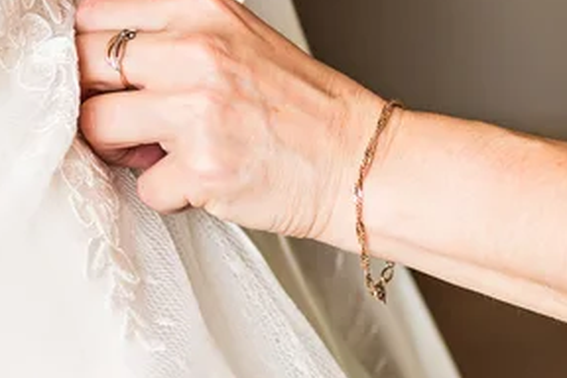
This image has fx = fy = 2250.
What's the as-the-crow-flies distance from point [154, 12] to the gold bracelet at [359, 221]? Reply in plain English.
Approximately 4.2 inches.
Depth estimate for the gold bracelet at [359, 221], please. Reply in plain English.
Around 32.4 inches.
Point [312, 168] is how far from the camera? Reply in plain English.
It's about 32.1 inches away.
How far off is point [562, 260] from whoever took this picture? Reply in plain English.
Depth: 32.5 inches.
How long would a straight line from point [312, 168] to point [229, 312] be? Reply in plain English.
2.4 inches or so.
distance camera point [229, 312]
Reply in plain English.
32.0 inches or so.
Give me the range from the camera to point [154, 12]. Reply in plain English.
About 31.7 inches from the camera.
